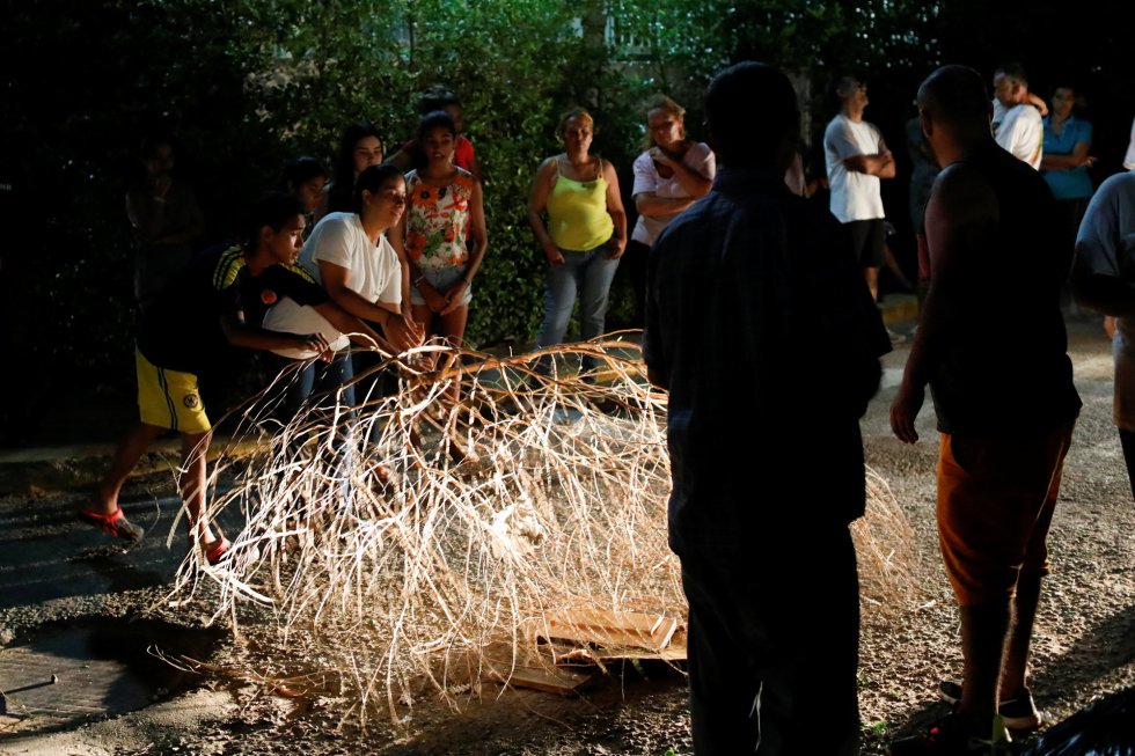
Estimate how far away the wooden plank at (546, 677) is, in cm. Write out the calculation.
Endpoints: (485, 671), (591, 682)
Actual span ≈ 35.3 cm
Apparent span = sqrt((591 - 485)^2 + (682 - 671)^2) = 107 px
Focal length ≈ 1330 px
Distance from the camera = focal length * actual span / apparent span = 1330 * 35.3 / 107 = 438.8 cm
